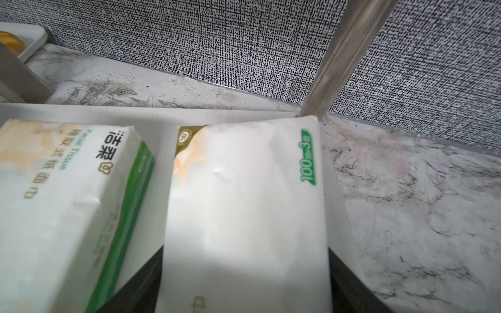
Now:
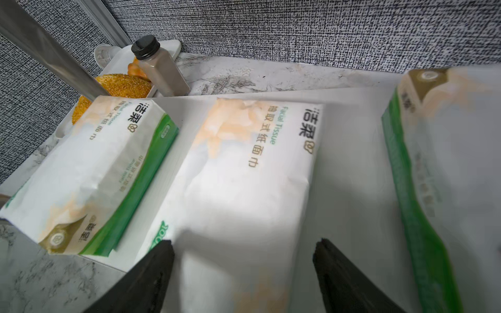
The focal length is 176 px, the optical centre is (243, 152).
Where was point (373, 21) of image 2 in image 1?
[238, 51]
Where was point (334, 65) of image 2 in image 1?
[217, 83]
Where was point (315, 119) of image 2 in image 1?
[117, 141]
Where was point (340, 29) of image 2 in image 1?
[215, 52]
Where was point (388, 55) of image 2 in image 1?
[254, 81]
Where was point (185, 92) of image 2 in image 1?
[43, 95]
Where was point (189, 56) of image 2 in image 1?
[59, 50]
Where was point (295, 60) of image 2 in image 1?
[184, 73]
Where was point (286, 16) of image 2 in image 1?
[167, 30]
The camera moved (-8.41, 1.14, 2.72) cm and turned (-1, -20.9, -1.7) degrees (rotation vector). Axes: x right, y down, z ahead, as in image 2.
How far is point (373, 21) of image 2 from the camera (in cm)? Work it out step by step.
Match in image 1: (238, 51)
Lens distortion: small, but non-square pixels can throw off triangulation
Depth by eye ≈ 25.2 cm
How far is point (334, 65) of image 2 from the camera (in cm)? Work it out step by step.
Match in image 1: (217, 83)
Lens distortion: small, but non-square pixels can throw off triangulation
Depth by eye ≈ 31.8 cm
